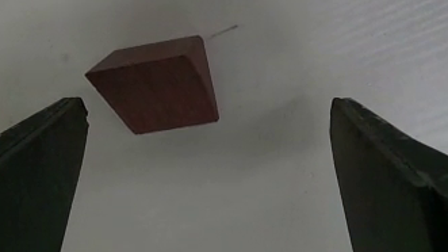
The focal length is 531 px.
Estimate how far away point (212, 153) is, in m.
0.174
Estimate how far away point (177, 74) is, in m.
0.149
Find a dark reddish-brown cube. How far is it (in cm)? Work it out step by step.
Pixel: (154, 86)
Edges: (103, 97), (209, 77)
Size in pixels = sqrt((209 - 103)^2 + (97 - 77)^2) = 108 px
Actual size ≈ 3.1 cm
Distance = focal length * actual size / size in pixels = 531 * 3.1 / 108 = 15.2 cm
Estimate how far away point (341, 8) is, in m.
0.160
